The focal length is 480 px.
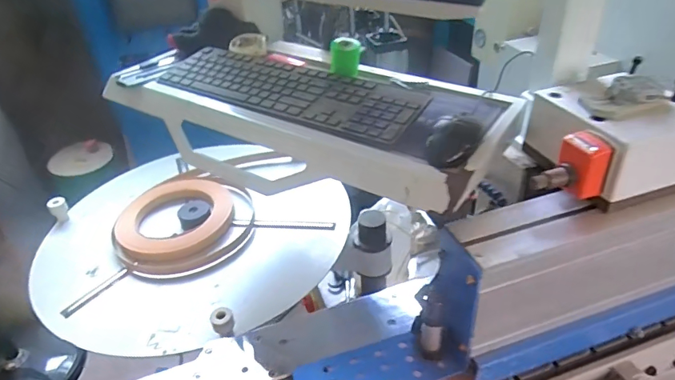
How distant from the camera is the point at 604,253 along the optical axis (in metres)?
0.56

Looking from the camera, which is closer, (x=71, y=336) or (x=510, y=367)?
(x=510, y=367)

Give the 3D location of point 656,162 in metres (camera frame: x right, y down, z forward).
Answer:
(0.348, -0.030, 0.518)

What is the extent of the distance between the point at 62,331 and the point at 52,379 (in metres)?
1.01

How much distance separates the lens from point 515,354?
58.7cm

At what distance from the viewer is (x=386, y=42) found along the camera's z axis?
191.1cm

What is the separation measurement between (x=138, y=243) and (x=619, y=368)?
871mm

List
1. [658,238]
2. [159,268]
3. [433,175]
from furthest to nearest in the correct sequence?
[159,268]
[658,238]
[433,175]

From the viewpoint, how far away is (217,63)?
0.79 meters

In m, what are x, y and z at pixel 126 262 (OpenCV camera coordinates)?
(-0.417, 0.144, 0.938)

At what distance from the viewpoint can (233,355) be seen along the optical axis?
68.4cm

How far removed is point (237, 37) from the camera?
0.84m

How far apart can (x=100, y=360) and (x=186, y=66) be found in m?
1.25

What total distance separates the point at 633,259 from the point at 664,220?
0.06 m

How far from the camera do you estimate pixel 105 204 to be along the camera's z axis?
1059mm

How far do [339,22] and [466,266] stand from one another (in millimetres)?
1536

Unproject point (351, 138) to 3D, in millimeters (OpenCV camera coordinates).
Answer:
(17, -65, 594)

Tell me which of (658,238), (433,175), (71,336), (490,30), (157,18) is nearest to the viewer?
(433,175)

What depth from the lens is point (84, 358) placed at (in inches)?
63.77

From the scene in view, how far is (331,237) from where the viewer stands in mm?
967

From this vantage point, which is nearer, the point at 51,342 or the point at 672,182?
the point at 672,182

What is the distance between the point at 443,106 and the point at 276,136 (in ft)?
0.76

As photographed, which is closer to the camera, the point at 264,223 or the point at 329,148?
the point at 329,148
